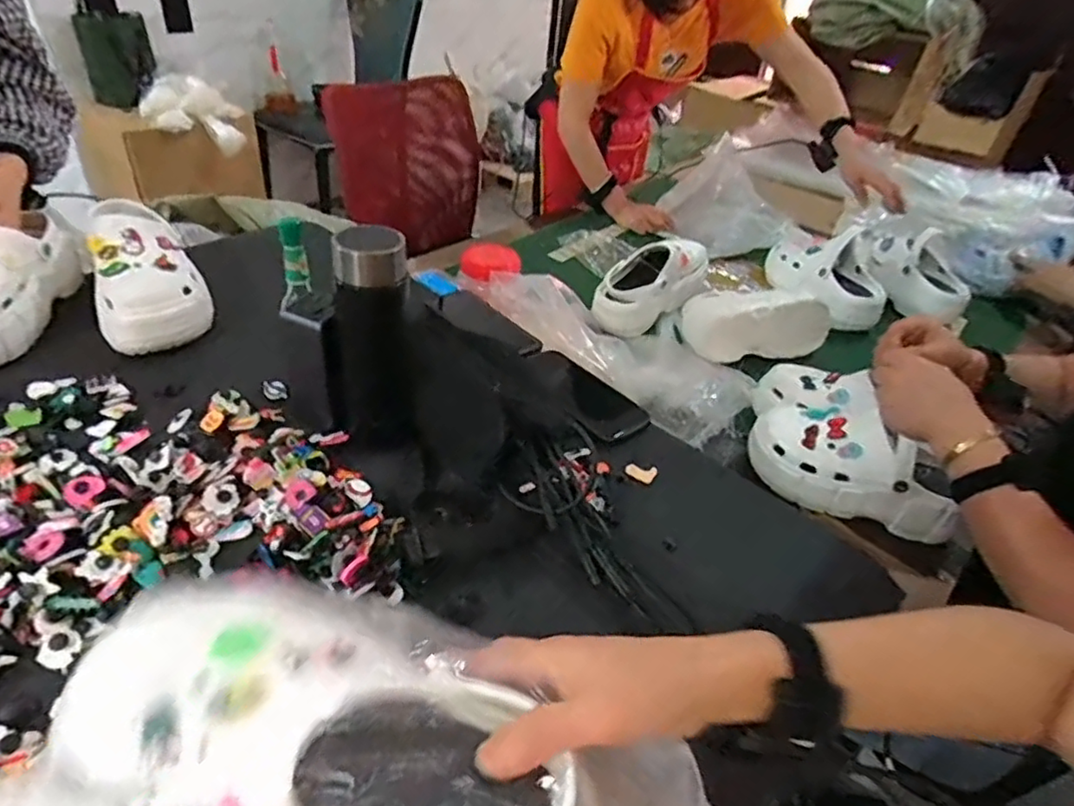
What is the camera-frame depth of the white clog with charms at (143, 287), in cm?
76.9
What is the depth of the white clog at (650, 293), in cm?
108.8
